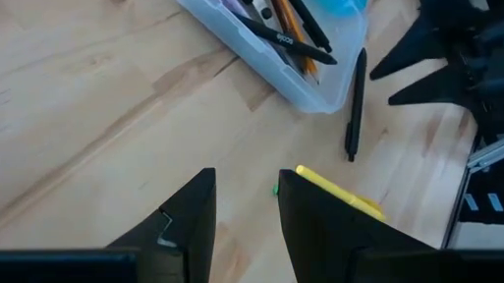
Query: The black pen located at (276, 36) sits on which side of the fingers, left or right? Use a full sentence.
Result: For alignment with the black pen located at (276, 36), the direction of travel is right.
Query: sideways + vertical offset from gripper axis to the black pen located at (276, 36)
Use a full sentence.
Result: To center the black pen located at (276, 36) on the tool axis, the gripper moves 0.042 m right and 0.034 m up.
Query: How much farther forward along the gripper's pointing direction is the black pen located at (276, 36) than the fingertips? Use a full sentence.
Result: The approach-axis offset between the TCP and the black pen located at (276, 36) is 0.203 m.
